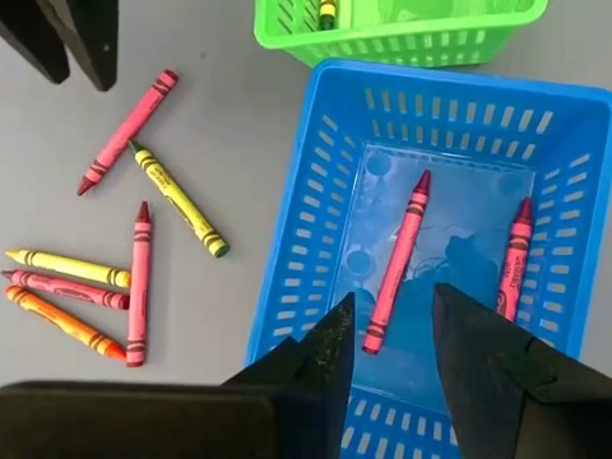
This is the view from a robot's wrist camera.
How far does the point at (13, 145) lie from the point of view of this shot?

283 millimeters.

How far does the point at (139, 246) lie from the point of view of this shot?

238 millimeters.

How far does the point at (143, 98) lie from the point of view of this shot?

248 millimeters.

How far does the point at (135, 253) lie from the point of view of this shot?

238 millimeters.

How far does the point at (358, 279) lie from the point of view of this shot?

203 millimeters.

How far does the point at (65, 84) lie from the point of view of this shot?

276 millimeters.

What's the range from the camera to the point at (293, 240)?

169 millimeters.

